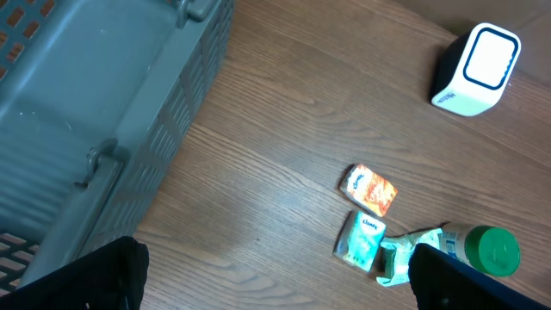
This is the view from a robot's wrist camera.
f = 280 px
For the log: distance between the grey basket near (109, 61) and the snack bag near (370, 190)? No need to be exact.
about 423 mm
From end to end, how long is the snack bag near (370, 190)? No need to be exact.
about 76 mm
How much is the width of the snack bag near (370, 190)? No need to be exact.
about 53 mm
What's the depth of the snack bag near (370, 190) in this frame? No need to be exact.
about 422 mm
